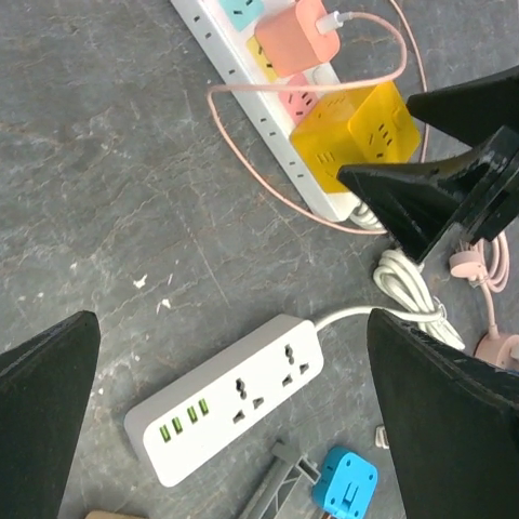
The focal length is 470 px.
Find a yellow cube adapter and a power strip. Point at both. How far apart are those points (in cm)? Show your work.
Yellow cube adapter: at (358, 130), depth ≈ 30.9 cm
Power strip: at (189, 421), depth ≈ 31.0 cm
Offset across the image ≈ 22.3 cm
Depth offset = 31.0 − 30.9 = 0.1 cm
Straight-line distance = √(offset across the image² + depth offset²) = √(22.3² + 0.1²) = 22.3 cm
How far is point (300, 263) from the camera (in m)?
0.404
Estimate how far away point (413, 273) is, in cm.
44.0
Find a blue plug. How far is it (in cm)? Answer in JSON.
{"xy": [345, 487], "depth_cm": 42.6}
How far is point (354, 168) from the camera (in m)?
0.298
